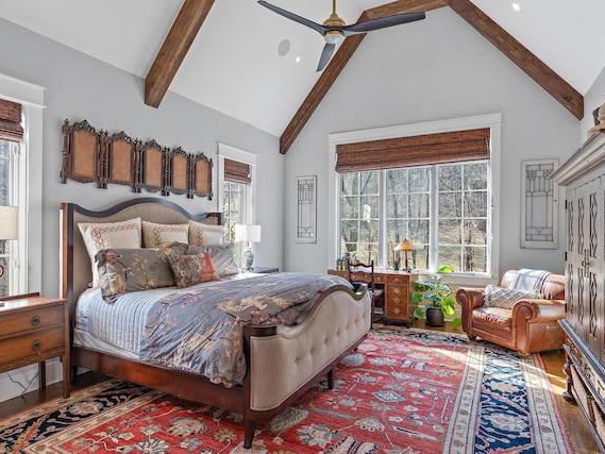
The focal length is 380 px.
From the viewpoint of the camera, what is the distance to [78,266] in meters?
3.35

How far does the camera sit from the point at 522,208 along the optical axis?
15.8 ft

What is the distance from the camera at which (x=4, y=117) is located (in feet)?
9.78

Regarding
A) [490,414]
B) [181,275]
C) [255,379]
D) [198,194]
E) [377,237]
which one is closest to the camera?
[255,379]

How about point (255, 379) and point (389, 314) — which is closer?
point (255, 379)

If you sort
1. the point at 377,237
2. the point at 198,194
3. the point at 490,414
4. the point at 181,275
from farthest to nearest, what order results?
the point at 377,237 > the point at 198,194 > the point at 181,275 > the point at 490,414

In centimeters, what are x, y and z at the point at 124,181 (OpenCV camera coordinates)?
(-182, -47, 391)

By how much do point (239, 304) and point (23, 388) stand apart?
206 centimetres

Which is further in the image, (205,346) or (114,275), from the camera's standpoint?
(114,275)

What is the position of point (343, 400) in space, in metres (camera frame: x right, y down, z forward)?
(0.31, 1.30, 2.85)

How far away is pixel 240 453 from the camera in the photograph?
216 centimetres

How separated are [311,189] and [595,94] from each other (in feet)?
12.7

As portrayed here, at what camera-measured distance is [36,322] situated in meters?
2.67

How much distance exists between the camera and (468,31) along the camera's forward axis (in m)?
5.07

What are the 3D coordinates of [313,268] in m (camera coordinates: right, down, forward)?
(0.18, 0.69, 6.35)

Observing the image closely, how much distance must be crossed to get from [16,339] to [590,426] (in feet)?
11.8

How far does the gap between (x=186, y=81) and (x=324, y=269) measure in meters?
3.46

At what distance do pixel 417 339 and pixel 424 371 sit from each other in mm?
1034

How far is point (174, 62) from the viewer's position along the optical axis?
396cm

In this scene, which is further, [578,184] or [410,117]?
[410,117]

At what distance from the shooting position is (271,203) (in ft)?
20.8

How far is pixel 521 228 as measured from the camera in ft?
15.9

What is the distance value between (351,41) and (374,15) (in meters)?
0.48
